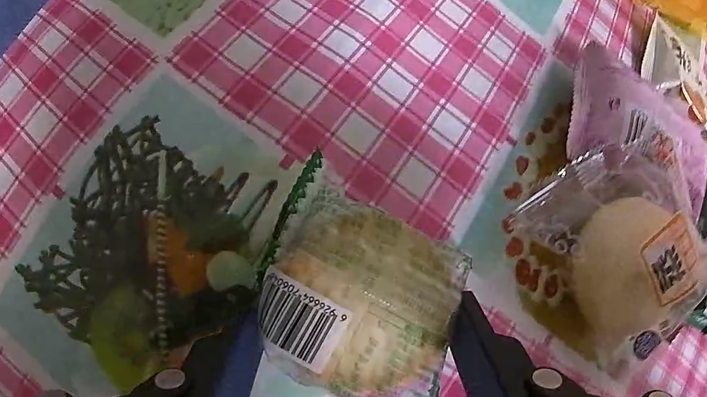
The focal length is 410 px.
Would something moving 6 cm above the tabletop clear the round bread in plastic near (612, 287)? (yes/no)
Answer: Yes
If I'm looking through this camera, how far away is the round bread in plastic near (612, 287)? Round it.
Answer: Estimated at 12 cm.
